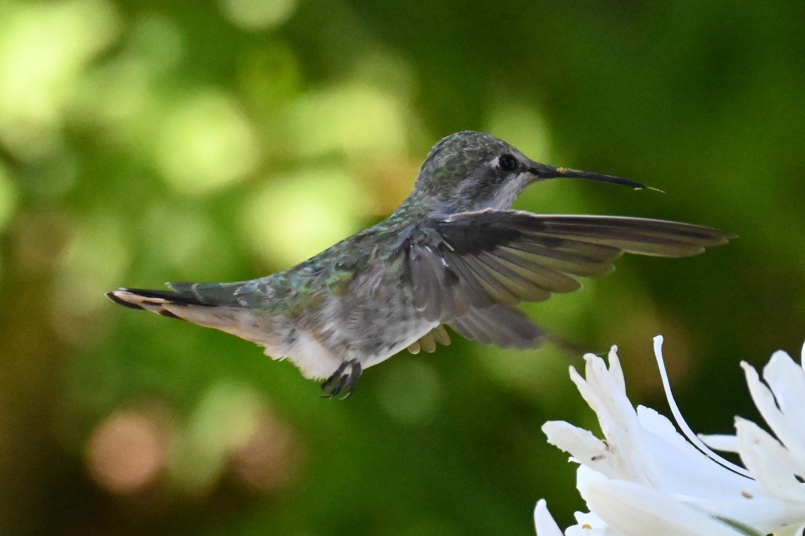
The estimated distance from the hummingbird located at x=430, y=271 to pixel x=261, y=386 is 5.1 in.
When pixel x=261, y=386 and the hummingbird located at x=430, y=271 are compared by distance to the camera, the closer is the hummingbird located at x=430, y=271.
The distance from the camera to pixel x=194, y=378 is 14.8 in.
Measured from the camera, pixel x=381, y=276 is 10.6 in away.
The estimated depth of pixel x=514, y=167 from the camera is 11.0 in.
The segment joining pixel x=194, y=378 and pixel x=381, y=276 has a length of 4.7 in.
